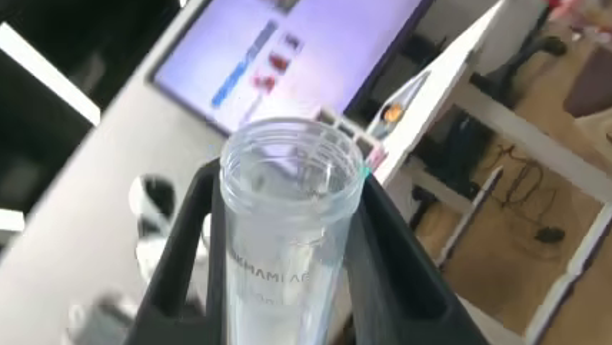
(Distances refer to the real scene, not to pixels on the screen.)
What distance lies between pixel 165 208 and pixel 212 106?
3.560 ft

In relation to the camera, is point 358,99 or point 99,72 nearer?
point 358,99

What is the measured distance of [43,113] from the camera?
437.8 cm

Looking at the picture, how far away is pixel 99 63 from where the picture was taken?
4721 millimetres

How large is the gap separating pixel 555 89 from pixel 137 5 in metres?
4.057

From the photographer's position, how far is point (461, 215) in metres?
2.678

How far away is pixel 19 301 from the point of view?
9.127ft

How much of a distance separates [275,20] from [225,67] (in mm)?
434

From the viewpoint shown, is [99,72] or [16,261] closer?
[16,261]

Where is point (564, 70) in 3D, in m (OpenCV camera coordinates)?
(1.383, -0.546, 2.726)

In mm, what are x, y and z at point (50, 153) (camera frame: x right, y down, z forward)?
(-2697, -204, 4584)

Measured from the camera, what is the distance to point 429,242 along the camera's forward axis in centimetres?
281.3

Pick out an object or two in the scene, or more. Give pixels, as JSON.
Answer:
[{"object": "empty clear test tube", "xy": [285, 248]}]

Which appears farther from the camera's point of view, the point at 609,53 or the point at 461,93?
the point at 461,93

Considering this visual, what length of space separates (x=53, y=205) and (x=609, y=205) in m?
2.959

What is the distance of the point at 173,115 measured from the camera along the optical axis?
3052mm

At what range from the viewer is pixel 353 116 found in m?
2.898

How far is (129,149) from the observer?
299.3 cm
